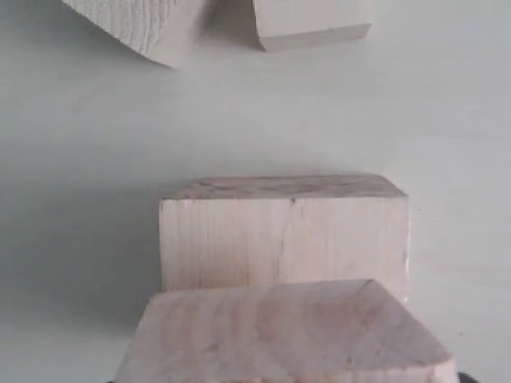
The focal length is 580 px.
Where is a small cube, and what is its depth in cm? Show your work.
Location: (261, 230)
Endpoints: (161, 228), (409, 238)
Span in pixels = sqrt((409 - 161)^2 + (238 - 228)^2) = 248 px
Real span: about 7.8 cm
Depth = focal length * real span / span in pixels = 580 * 7.8 / 248 = 18.2 cm
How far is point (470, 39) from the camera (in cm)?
24.1
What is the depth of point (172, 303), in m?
0.136
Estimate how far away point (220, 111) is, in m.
0.254
